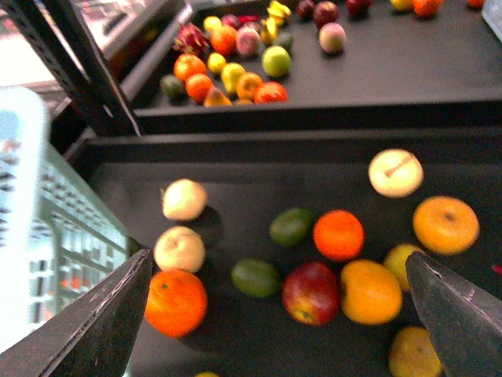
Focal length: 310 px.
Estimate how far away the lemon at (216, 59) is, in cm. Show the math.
Actual size: about 5.9 cm
Edges: (211, 70), (220, 54)
Size in the image = sqrt((220 - 211)^2 + (70 - 54)^2) = 18 px
Depth = focal length * actual size / size in the image = 310 * 5.9 / 18 = 101.6 cm
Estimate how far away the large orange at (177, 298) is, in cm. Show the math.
Actual size: about 9.5 cm
Edges: (170, 337), (183, 271)
Size in the image = sqrt((183 - 170)^2 + (337 - 271)^2) = 67 px
Depth = focal length * actual size / size in the image = 310 * 9.5 / 67 = 44.0 cm
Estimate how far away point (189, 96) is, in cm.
93.5
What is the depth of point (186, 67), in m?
0.943
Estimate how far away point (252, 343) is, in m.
0.467
